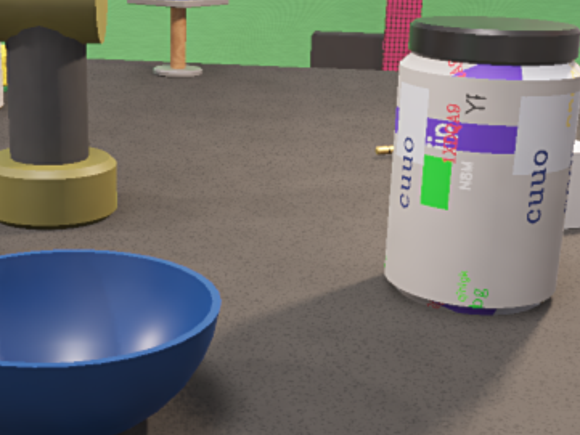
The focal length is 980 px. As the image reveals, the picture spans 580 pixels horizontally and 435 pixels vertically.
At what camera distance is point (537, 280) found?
0.456m

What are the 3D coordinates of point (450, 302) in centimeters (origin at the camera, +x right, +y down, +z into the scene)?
(7.3, 3.9, 45.3)

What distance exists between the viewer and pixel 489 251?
17.46 inches

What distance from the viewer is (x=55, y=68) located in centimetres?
54.5

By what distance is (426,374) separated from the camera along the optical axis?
0.394 meters

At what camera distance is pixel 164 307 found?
376mm

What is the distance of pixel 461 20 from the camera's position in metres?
0.466

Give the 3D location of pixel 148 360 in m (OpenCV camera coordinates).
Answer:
(-0.043, 0.044, 0.298)

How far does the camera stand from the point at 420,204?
1.482 ft

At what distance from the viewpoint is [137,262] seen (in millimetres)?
383

